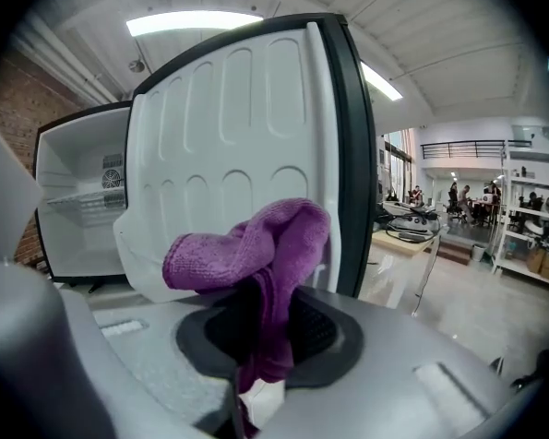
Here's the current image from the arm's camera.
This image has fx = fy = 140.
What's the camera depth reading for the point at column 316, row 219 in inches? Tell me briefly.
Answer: I'd estimate 3.9 inches.
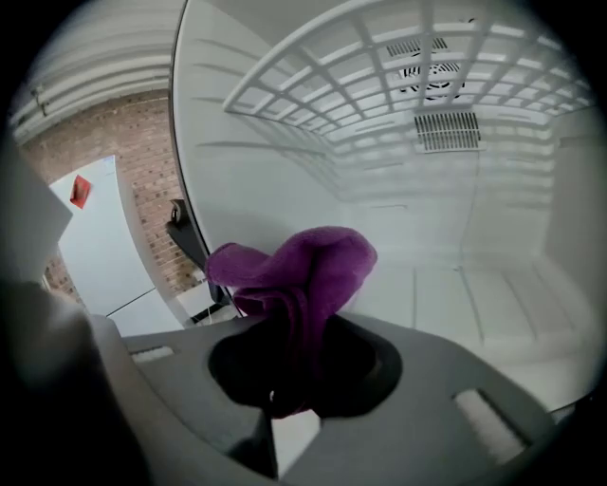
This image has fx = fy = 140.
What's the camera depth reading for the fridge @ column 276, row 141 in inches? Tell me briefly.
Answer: I'd estimate 4.8 inches.
